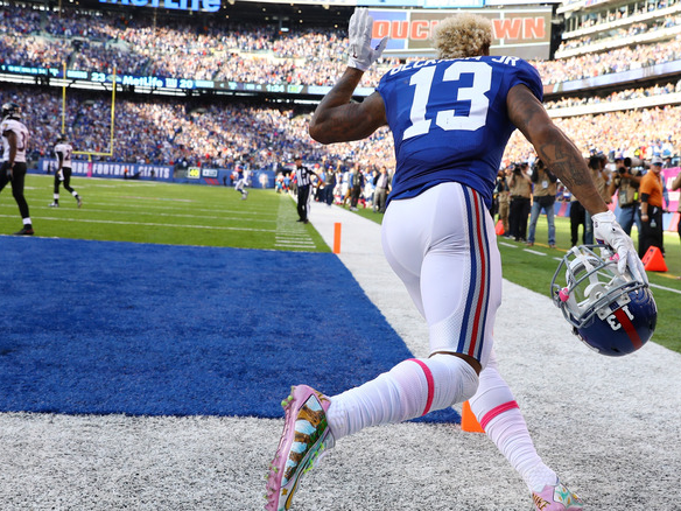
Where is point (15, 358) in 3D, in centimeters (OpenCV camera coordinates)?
(-187, 59, 367)

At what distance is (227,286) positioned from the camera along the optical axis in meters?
6.62

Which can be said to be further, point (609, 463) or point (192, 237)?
point (192, 237)

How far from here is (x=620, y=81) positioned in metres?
44.1

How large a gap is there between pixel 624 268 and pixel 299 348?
258cm

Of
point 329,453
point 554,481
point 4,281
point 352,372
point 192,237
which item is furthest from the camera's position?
point 192,237

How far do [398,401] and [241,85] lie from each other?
181ft

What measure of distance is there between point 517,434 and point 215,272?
5.66m

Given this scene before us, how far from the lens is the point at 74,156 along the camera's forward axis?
5108cm

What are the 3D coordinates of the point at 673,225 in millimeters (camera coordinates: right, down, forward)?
(10644, -952, 20477)

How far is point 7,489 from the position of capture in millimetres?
2133

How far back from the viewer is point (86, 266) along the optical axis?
288 inches

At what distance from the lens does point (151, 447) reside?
2.56 metres

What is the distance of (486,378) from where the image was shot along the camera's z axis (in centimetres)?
239

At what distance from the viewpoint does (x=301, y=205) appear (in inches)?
649

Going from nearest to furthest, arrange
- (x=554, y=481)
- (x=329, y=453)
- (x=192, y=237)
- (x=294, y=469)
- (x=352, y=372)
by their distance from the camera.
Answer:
(x=294, y=469)
(x=554, y=481)
(x=329, y=453)
(x=352, y=372)
(x=192, y=237)

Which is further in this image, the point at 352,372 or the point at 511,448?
the point at 352,372

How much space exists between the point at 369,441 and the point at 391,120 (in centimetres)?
138

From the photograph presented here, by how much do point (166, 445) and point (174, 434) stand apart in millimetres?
114

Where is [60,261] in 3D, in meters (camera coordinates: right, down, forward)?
(-3.31, 0.08, 7.53)

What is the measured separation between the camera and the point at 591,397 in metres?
3.59

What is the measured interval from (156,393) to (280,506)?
170 cm

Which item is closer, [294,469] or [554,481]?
[294,469]
